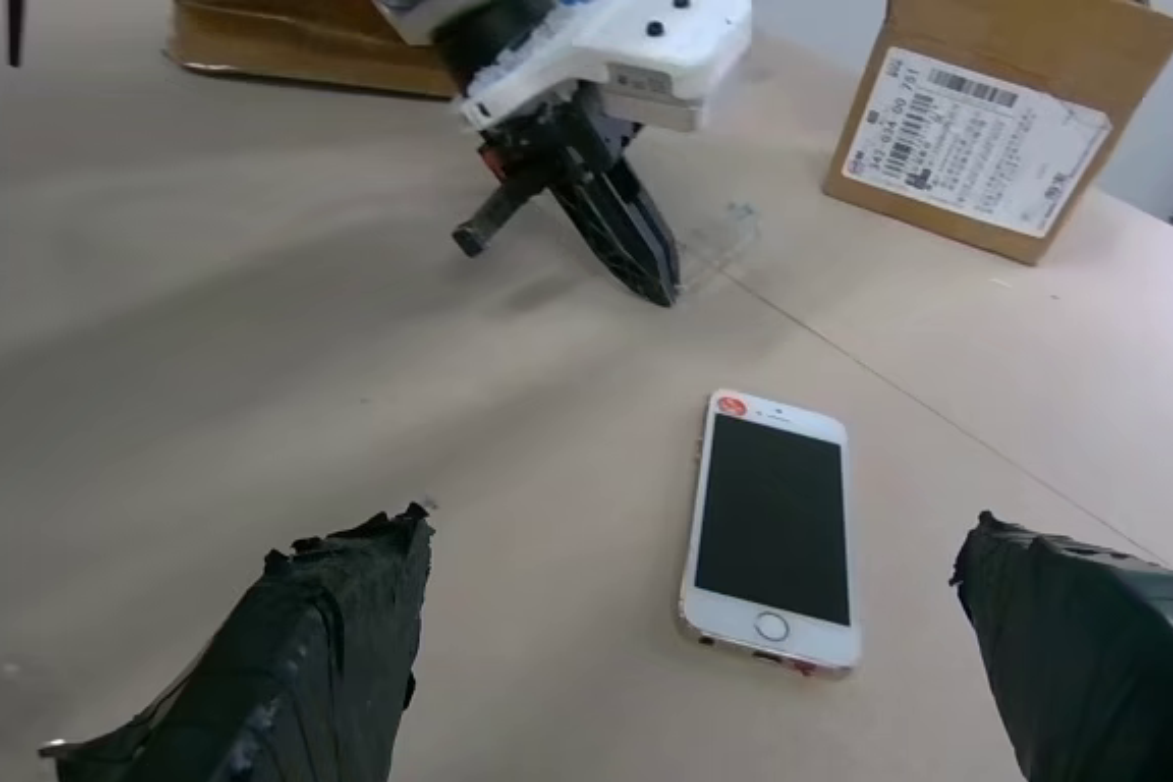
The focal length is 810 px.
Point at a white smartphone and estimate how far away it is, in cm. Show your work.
Pixel: (768, 569)
Edges: (692, 521), (850, 544)
Apparent size = √((850 - 692)² + (544 - 521)²) = 160 px
Real size ≈ 5.3 cm
Distance = focal length · real size / apparent size = 810 · 5.3 / 160 = 26.8 cm
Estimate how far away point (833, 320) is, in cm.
37.2
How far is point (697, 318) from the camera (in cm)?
34.5
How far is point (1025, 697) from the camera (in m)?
0.085
